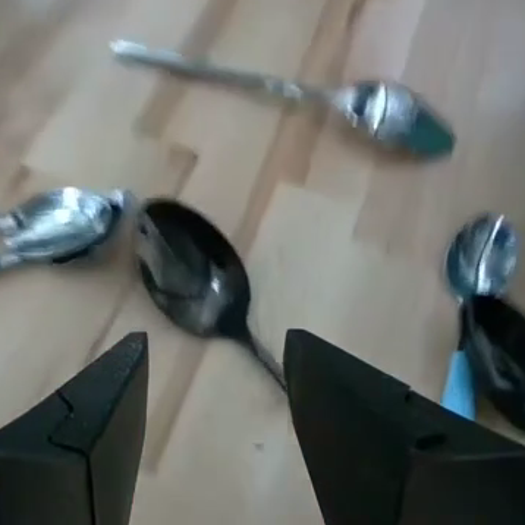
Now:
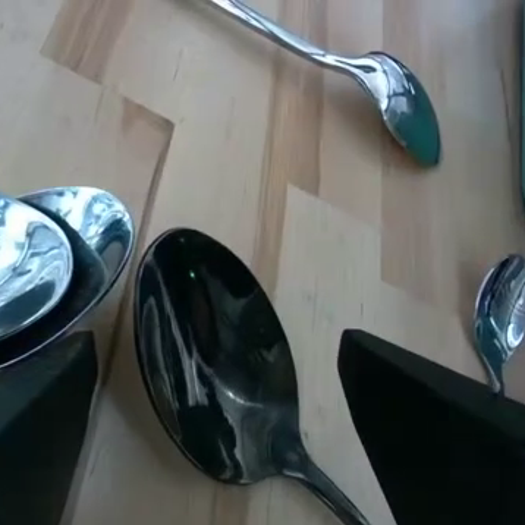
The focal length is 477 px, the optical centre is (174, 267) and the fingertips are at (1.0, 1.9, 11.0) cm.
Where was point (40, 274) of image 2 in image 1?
[97, 224]
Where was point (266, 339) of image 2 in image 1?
[218, 258]
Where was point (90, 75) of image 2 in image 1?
[154, 136]
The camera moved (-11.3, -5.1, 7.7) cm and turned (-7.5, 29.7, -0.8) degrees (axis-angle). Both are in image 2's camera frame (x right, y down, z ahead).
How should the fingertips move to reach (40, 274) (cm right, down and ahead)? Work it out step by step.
Same point in image 1: (97, 224)
Lens distortion: small
Without the rotation = (97, 224) rotated by (7.5, -29.7, 0.8) degrees = (-216, 134)
Parallax in x = -216 - 40 = -256 px
Pixels from centre = -216 - 174 = -390 px
Depth = (focal length * move right - pixels from centre * move ahead) / parallax = (477 * (-11.3) - (-390) * 7.7) / (-256) = (-5390.1 - (-3003)) / (-256) = -2387.1 / (-256) = 9.3 cm
Right of the camera = (x - centre x) * depth / focal length = (40 - 174) * 9.3 / 477 = -2.6 cm
Down from the camera = (y - centre y) * depth / focal length = (274 - 267) * 9.3 / 477 = 0.1 cm
Offset = (right, down, depth) - fingertips = (-2.6, 0.1, 9.3) - (1.0, 1.9, 11.0) = (-3.6, -1.8, -1.7) cm
Would closing now pinch that exact spot? no
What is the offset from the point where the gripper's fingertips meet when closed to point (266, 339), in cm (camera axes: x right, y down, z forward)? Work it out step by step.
Same point in image 1: (218, 258)
Lens distortion: small
Without the rotation = (218, 258) rotated by (7.5, -29.7, 0.8) degrees = (-43, 188)
Parallax in x = -43 - 266 = -309 px
Pixels from centre = -43 - 174 = -217 px
Depth = (focal length * move right - pixels from centre * move ahead) / parallax = (477 * (-11.3) - (-217) * 7.7) / (-309) = (-5390.1 - (-1670.9)) / (-309) = -3719.2 / (-309) = 12.0 cm
Right of the camera = (x - centre x) * depth / focal length = (266 - 174) * 12.0 / 477 = 2.3 cm
Down from the camera = (y - centre y) * depth / focal length = (339 - 267) * 12.0 / 477 = 1.8 cm
Offset = (right, down, depth) - fingertips = (2.3, 1.8, 12.0) - (1.0, 1.9, 11.0) = (1.3, -0.1, 1.0) cm
Would closing now pinch that exact spot? maybe
